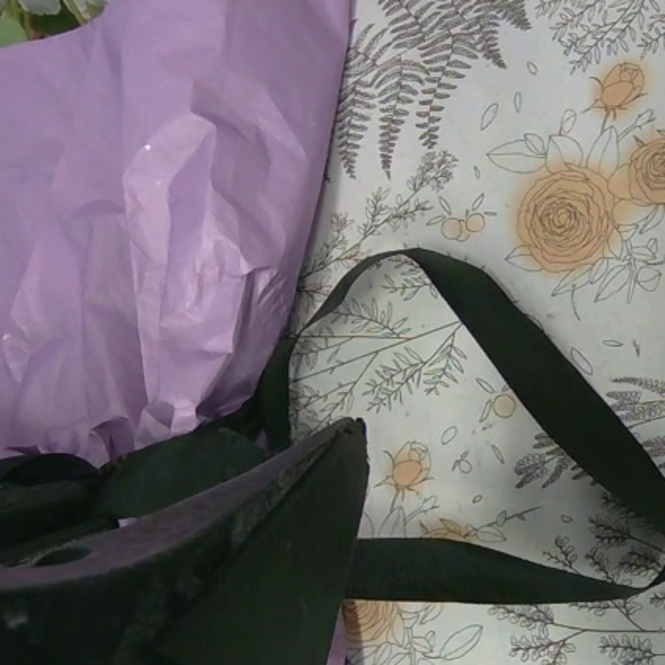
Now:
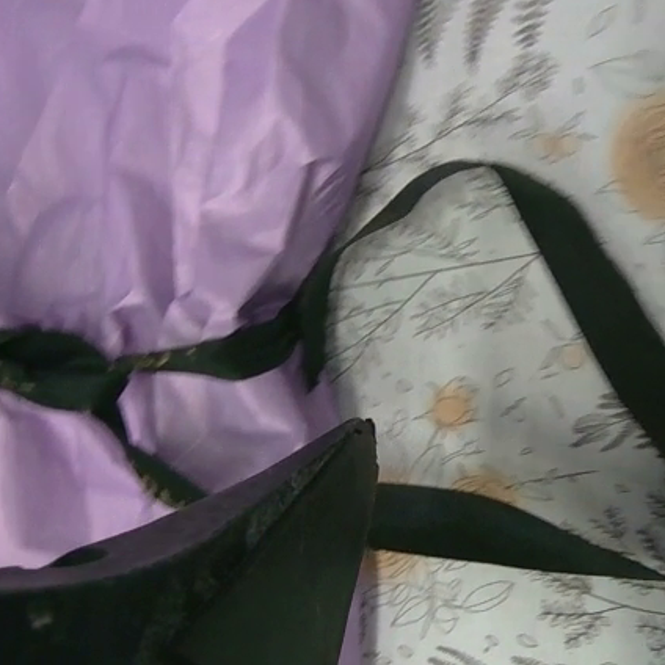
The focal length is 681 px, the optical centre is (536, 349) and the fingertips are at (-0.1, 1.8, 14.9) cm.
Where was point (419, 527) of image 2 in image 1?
[394, 574]
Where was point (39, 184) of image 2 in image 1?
[29, 331]
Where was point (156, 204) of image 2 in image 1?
[125, 330]
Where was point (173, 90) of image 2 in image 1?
[130, 232]
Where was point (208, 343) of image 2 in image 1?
[175, 439]
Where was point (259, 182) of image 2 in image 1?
[207, 295]
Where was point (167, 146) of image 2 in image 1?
[131, 280]
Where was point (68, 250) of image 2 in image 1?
[57, 383]
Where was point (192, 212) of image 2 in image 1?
[153, 330]
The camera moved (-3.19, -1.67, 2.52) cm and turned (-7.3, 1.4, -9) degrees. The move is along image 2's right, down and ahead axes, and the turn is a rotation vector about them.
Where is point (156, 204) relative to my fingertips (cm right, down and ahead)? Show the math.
Match in image 1: (125, 330)
Lens distortion: small
Without the rotation = (125, 330) rotated by (7.3, -1.4, 9) degrees = (110, 174)
Shift in x = 110 - 156 = -46 px
Pixels from centre = 110 - 536 = -426 px
Depth = (focal length · move right - pixels from centre · move ahead) / shift = (681 · (-3.19) - (-426) · 2.52) / (-46) = (-2172.39 - (-1073.52)) / (-46) = -1098.87 / (-46) = 23.9 cm
Right of the camera ≈ -13.5 cm
Down from the camera ≈ -5.1 cm
Offset = (right, down, depth) - fingertips = (-13.5, -5.1, 23.9) - (-0.1, 1.8, 14.9) = (-13.4, -6.9, 9.0) cm
If I closed now, would that point be between the fingertips? no
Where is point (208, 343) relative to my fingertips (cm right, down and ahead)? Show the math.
Match in image 1: (175, 439)
Lens distortion: small
Without the rotation = (175, 439) rotated by (7.3, -1.4, 9) degrees = (152, 293)
Shift in x = 152 - 208 = -56 px
Pixels from centre = 152 - 536 = -384 px
Depth = (focal length · move right - pixels from centre · move ahead) / shift = (681 · (-3.19) - (-384) · 2.52) / (-56) = (-2172.39 - (-967.68)) / (-56) = -1204.71 / (-56) = 21.5 cm
Right of the camera = (x - centre x) · depth / focal length = (208 - 536) · 21.5 / 681 = -10.4 cm
Down from the camera = (y - centre y) · depth / focal length = (343 - 349) · 21.5 / 681 = -0.2 cm
Offset = (right, down, depth) - fingertips = (-10.4, -0.2, 21.5) - (-0.1, 1.8, 14.9) = (-10.3, -2.0, 6.6) cm
If I closed now, would that point be between the fingertips? no
